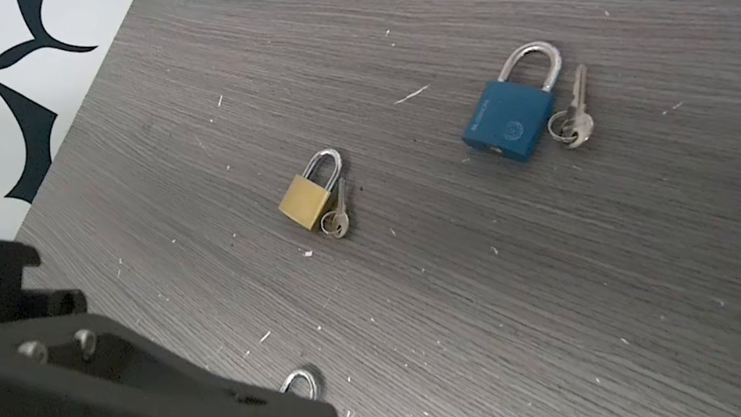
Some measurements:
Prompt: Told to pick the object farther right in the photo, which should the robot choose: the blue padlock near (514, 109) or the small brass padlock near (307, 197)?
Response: the blue padlock

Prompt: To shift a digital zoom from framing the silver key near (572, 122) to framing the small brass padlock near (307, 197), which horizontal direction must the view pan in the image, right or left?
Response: left

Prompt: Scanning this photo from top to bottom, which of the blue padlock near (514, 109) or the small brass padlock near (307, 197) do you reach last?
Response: the small brass padlock

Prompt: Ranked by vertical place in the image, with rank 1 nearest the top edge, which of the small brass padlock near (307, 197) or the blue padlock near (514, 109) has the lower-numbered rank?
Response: the blue padlock

